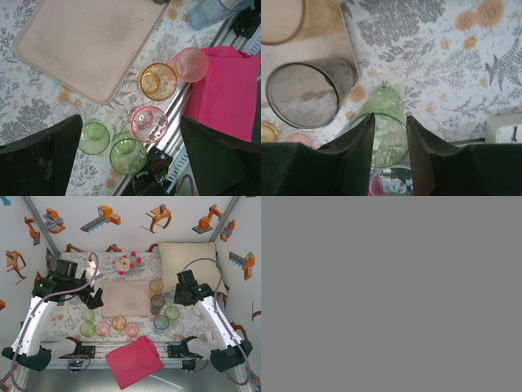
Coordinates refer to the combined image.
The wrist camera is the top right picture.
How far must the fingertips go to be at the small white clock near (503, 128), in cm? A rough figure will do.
28 cm
